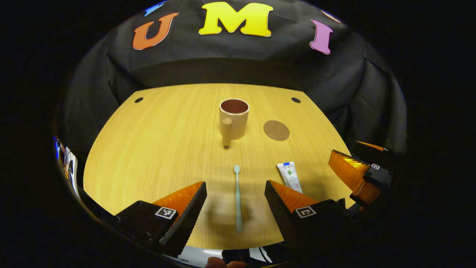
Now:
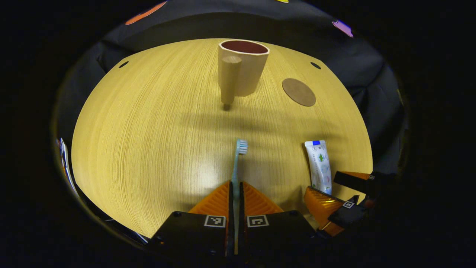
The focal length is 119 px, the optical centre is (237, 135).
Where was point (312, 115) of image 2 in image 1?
[285, 146]
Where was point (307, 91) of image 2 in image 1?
[283, 129]
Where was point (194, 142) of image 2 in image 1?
[208, 167]
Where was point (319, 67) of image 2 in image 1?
[299, 101]
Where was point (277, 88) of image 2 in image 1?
[259, 131]
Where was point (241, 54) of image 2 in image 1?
[232, 115]
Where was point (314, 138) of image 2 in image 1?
[285, 161]
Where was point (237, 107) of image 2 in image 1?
[232, 146]
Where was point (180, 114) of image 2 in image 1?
[197, 151]
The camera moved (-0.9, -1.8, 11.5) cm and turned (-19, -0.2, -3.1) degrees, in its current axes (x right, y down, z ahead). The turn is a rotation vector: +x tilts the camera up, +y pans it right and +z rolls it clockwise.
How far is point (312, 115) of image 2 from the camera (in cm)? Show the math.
In image 1: (285, 146)
Lens distortion: too large to triangulate
Depth by eye: about 20.6 cm
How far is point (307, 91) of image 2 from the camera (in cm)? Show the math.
In image 1: (283, 129)
Lens distortion: too large to triangulate
Depth by eye: about 23.4 cm
